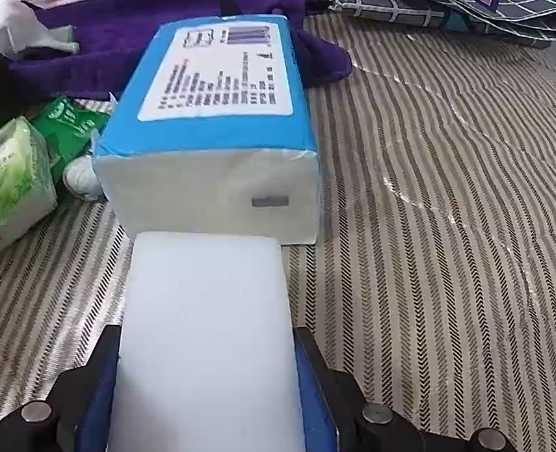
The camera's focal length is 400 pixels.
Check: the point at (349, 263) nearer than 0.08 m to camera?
No.
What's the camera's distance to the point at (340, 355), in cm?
Roughly 15.5 cm.
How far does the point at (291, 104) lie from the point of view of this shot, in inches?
The depth is 6.4 in.
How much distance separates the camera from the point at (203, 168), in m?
0.150 m.
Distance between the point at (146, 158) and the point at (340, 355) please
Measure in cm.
Approximately 10.9 cm.
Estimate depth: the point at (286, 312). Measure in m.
0.118 m.
